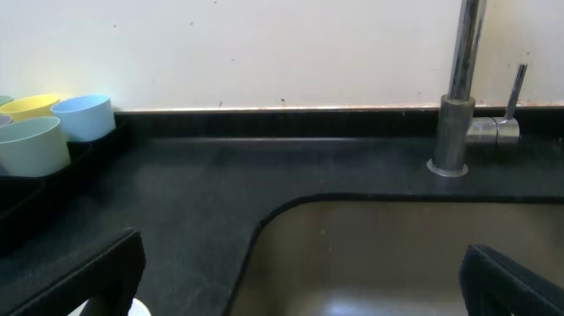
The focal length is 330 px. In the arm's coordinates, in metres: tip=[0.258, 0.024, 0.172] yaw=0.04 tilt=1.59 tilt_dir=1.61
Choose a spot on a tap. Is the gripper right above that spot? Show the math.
Tap: pixel (464, 75)
Going straight down, the gripper lands: below the picture
Offset right in the picture ≈ 0.167 m
Offset up in the picture ≈ 0.283 m
Picture right, in the arm's axes = (cos(yaw), sin(yaw)) = (cos(0.04), sin(0.04)) = (0.999, 0.040)
Picture up, in the arm's axes = (-sin(yaw), cos(yaw)) = (-0.040, 0.999)
Move = offset right · picture right + offset up · picture up = 0.167 · (0.999, 0.040) + 0.283 · (-0.040, 0.999) = (0.156, 0.289) m
Target = tip + move = (0.258, 0.024) + (0.156, 0.289) = (0.414, 0.313) m
Length of the move = √(0.156² + 0.289²) = 0.328 m
Lined up (within 0.02 m)? 0.328 ≥ 0.02, so no
